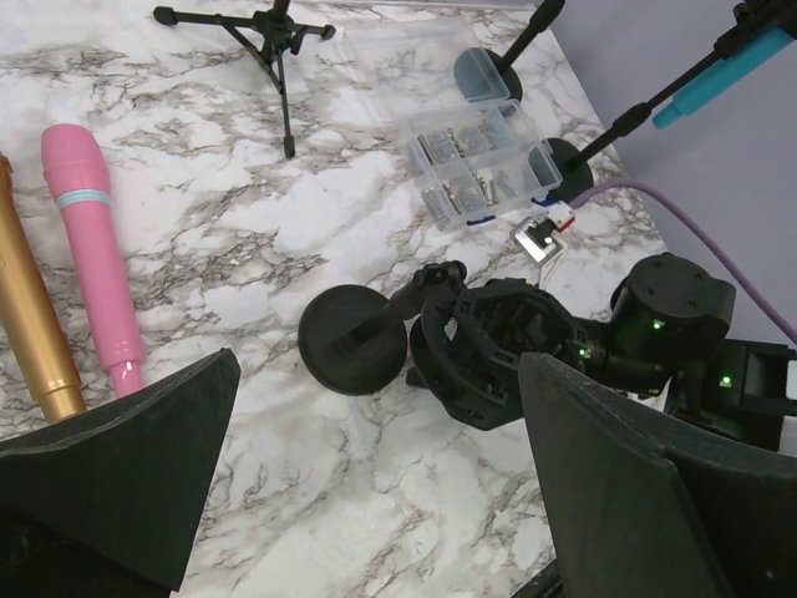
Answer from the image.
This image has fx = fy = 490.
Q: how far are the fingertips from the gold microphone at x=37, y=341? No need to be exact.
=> That's about 32 cm.
